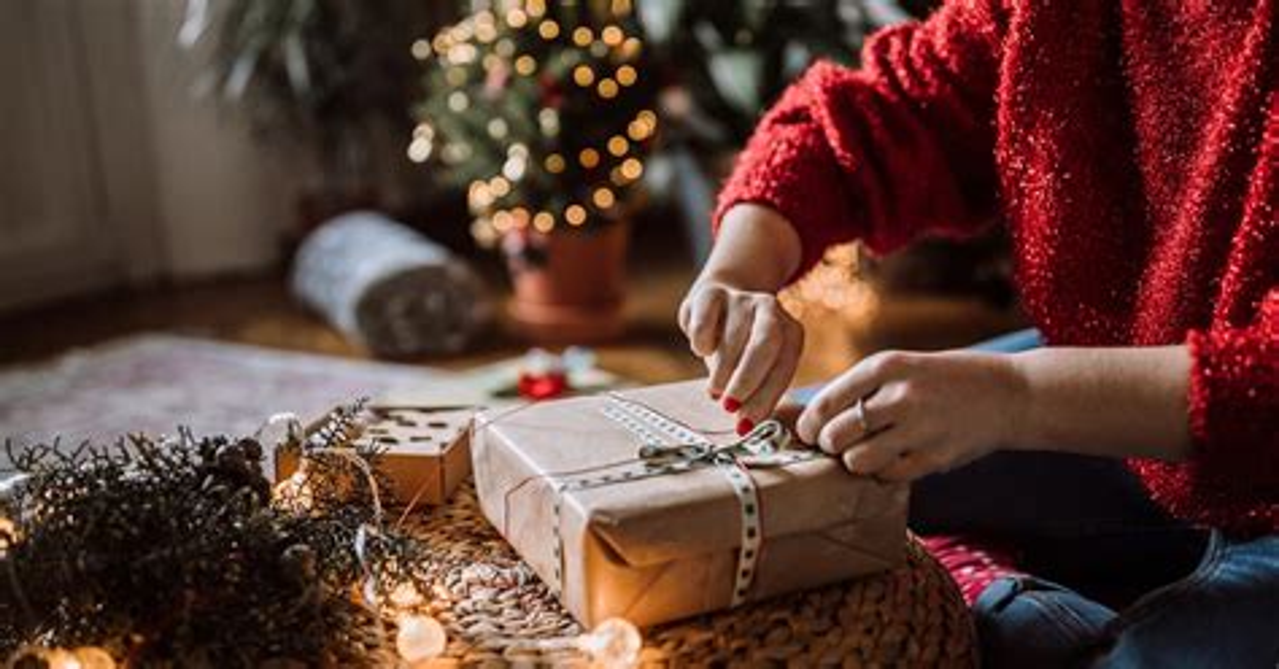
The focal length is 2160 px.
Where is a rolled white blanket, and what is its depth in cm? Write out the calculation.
Location: (389, 287)
Endpoints: (300, 249), (484, 325)
Span in the image = sqrt((484 - 300)^2 + (325 - 249)^2) = 199 px
Real span ≈ 28.5 cm
Distance = focal length * real span / span in the image = 2160 * 28.5 / 199 = 309.3 cm
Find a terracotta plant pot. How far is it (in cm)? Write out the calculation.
Location: (570, 284)
Endpoints: (516, 327), (627, 236)
Span in the image = sqrt((627 - 516)^2 + (327 - 236)^2) = 144 px
Real span ≈ 21.2 cm
Distance = focal length * real span / span in the image = 2160 * 21.2 / 144 = 318.0 cm
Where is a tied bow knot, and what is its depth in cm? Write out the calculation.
Location: (724, 454)
Endpoints: (640, 459), (789, 443)
Span in the image = sqrt((789 - 640)^2 + (459 - 443)^2) = 150 px
Real span ≈ 9.8 cm
Distance = focal length * real span / span in the image = 2160 * 9.8 / 150 = 141.1 cm
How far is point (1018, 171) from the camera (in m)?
1.595
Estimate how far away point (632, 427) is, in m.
1.474
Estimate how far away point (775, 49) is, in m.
3.018
